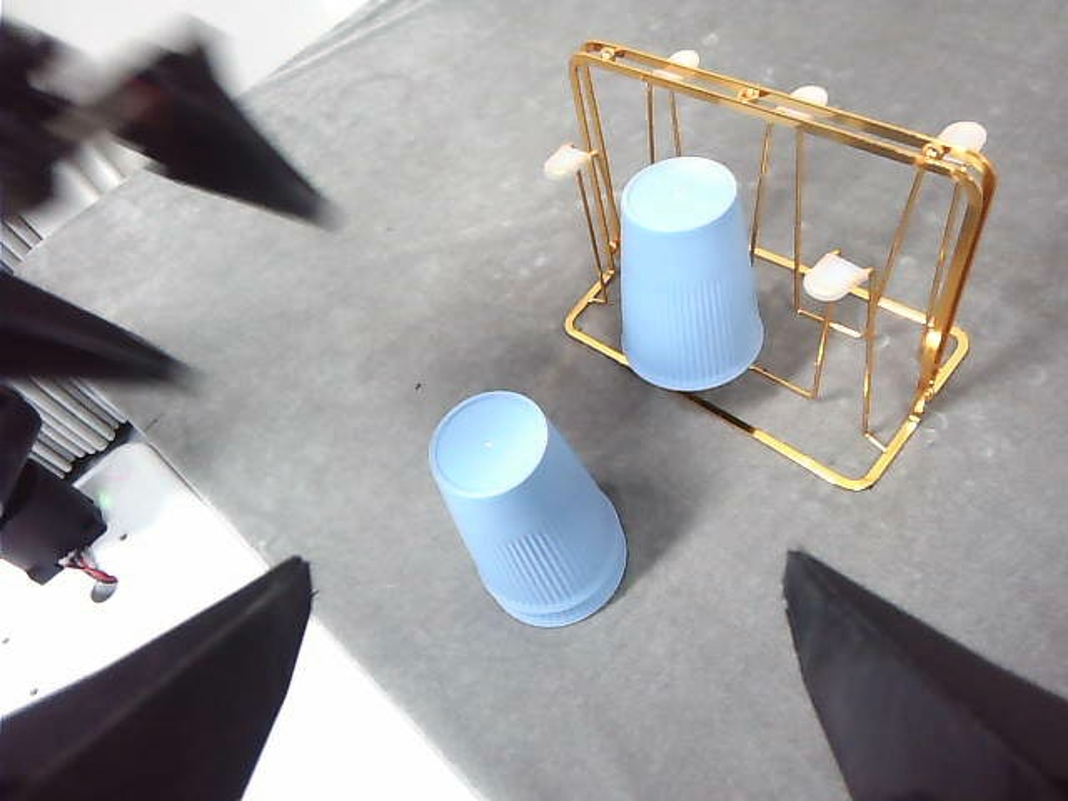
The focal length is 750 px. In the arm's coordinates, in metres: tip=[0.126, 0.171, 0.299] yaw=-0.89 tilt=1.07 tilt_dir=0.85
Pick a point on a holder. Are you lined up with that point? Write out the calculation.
Holder: pixel (755, 94)
Where the gripper would land if lowered straight down: below the image
Gap right in the image ≈ 0.070 m
Gap up in the image ≈ 0.280 m
Image right, in the arm's axes = (cos(yaw), sin(yaw)) = (cos(-0.89), sin(-0.89)) = (0.629, -0.777)
Image up, in the arm's axes = (-sin(yaw), cos(yaw)) = (0.777, 0.629)
Move = gap right × image right + gap up × image up = 0.070 × (0.629, -0.777) + 0.280 × (0.777, 0.629) = (0.262, 0.122) m
Target = tip + move = (0.126, 0.171) + (0.262, 0.122) = (0.388, 0.293) m
Length of the move = √(0.262² + 0.122²) = 0.289 m
Lined up (within 0.02 m)? 0.289 ≥ 0.02, so no
